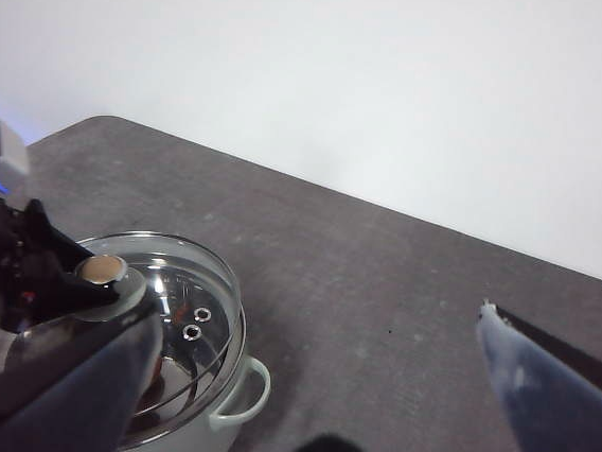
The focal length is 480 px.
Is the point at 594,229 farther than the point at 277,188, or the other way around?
the point at 277,188

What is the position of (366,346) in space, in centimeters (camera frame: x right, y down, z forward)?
(8.9, 16.5, 65.1)

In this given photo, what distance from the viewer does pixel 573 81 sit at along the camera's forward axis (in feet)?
2.124

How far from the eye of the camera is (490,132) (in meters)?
0.739

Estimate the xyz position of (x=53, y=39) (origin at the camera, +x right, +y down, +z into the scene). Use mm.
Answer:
(-523, -395, 1036)

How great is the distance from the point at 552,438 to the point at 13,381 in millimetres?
104

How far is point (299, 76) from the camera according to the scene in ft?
2.748

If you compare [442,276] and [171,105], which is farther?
[171,105]

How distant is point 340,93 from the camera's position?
81.9cm

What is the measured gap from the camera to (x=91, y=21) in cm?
96.8

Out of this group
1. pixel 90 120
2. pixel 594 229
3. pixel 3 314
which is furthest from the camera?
pixel 90 120

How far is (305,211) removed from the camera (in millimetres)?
878

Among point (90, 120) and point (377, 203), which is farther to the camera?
point (90, 120)

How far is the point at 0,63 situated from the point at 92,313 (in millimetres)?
1002

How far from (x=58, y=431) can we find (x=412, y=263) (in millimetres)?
738

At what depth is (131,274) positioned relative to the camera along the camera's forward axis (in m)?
0.466

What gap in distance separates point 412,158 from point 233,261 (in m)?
0.354

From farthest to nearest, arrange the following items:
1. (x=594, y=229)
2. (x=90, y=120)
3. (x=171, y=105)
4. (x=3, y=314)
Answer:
(x=90, y=120)
(x=171, y=105)
(x=594, y=229)
(x=3, y=314)

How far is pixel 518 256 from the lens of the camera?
82.6cm

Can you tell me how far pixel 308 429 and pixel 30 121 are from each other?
108.0cm

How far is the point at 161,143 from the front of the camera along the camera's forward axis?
1024mm

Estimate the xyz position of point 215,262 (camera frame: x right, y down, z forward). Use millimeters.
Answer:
(-96, 41, 543)

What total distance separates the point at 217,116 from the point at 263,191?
0.188 meters
